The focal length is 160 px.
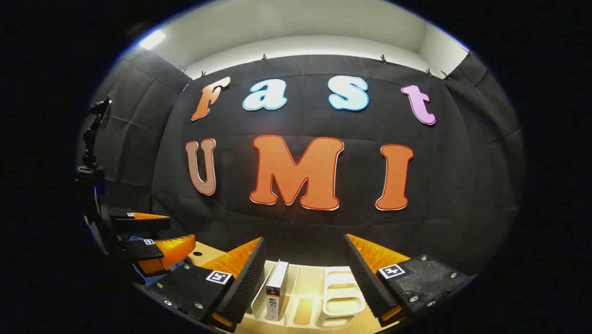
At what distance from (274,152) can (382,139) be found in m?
0.430

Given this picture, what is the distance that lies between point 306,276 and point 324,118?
2.103ft

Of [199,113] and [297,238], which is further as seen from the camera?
[199,113]

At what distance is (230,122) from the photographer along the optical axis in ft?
2.143

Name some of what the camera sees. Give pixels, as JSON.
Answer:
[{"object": "book", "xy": [277, 290]}]

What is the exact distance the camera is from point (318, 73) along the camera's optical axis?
622 mm

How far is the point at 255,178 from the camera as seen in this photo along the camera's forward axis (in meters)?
0.612

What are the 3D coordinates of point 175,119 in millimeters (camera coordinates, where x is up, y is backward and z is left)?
(369, -729, 808)

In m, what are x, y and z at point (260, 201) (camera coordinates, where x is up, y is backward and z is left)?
(-0.163, -0.600, 0.147)

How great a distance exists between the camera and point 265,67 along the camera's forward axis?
687 mm

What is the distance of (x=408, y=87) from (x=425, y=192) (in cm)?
59.7

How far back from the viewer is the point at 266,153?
59.6cm

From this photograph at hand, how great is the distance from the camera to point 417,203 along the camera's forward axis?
0.473 m

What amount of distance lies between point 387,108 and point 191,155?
98.9cm

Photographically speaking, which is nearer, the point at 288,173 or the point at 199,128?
the point at 288,173

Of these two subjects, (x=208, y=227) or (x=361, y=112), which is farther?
(x=208, y=227)

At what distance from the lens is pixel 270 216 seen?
60.4cm

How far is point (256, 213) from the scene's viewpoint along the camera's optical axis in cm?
61.6
